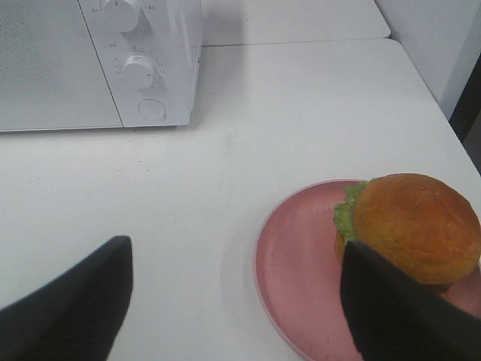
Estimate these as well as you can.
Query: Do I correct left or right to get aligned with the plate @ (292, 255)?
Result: Going by the photo, right.
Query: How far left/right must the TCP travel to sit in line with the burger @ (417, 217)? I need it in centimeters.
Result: About 13.4 centimeters right, I think.
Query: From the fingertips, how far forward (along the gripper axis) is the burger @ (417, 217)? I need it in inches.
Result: It's 5.7 inches.
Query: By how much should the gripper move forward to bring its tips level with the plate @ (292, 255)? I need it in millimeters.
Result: 234 millimeters from the fingertips.
